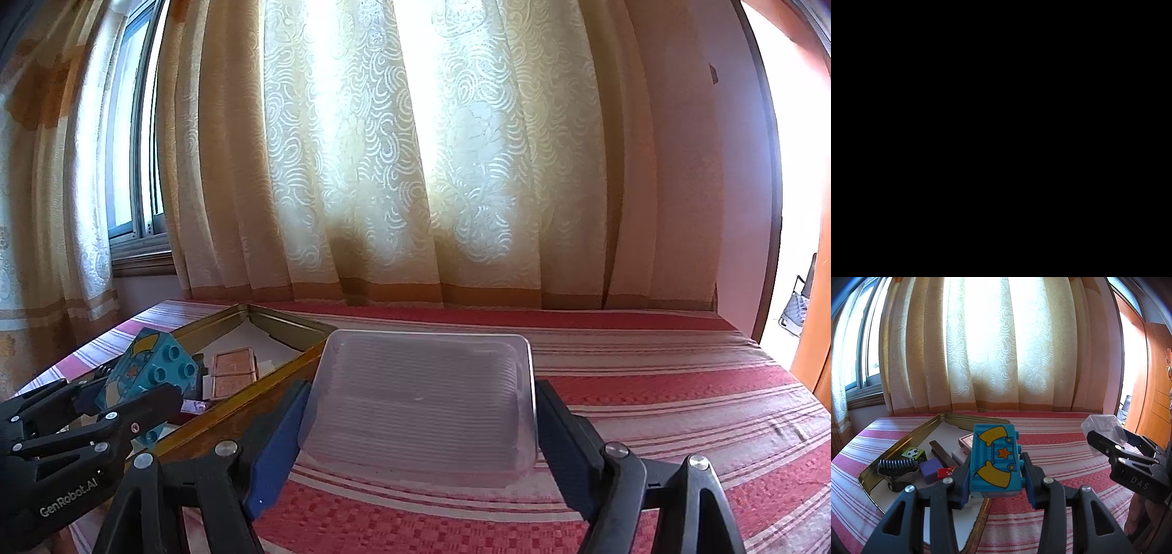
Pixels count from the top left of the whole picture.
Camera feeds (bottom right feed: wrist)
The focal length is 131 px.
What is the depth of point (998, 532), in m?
0.120
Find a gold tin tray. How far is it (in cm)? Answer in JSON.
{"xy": [895, 445], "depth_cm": 18.8}
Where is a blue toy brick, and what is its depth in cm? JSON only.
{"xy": [994, 461], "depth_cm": 9.7}
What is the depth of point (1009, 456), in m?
0.100
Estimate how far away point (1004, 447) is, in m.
0.105
